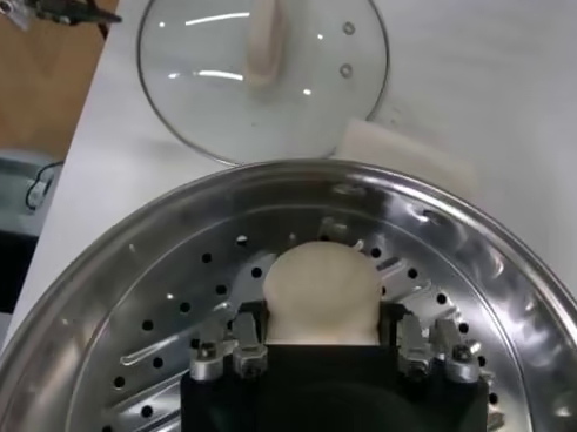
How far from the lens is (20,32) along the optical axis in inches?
48.70

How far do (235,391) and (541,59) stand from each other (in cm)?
51.3

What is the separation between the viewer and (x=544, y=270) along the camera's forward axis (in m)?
0.178

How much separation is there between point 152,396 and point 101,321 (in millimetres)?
60

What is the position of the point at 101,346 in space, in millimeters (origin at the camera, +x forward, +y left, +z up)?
(216, 104, -73)

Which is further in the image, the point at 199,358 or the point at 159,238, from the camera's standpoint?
the point at 159,238

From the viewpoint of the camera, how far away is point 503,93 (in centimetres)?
43.7

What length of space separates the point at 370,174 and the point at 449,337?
9.8cm

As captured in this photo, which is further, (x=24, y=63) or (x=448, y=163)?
(x=24, y=63)

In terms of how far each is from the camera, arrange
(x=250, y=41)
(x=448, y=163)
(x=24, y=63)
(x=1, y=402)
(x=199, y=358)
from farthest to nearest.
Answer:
(x=24, y=63)
(x=448, y=163)
(x=250, y=41)
(x=1, y=402)
(x=199, y=358)

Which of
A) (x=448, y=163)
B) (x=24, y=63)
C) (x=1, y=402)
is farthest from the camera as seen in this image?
(x=24, y=63)

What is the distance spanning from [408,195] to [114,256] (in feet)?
0.497

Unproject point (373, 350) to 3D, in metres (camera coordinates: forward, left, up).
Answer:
(0.162, -0.036, -0.057)

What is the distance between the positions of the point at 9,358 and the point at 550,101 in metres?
0.542

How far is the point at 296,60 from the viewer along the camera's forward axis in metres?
0.436

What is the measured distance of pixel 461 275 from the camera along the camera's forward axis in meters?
0.226

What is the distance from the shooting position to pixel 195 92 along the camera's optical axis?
0.429 meters

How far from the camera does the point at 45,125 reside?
3.912 ft

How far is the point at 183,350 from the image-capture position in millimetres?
258

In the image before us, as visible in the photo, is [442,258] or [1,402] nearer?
[1,402]

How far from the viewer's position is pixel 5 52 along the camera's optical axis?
122.4 centimetres

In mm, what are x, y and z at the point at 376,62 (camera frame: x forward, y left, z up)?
(437, -101, 176)

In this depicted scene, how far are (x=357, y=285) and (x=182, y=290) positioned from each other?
0.116 m
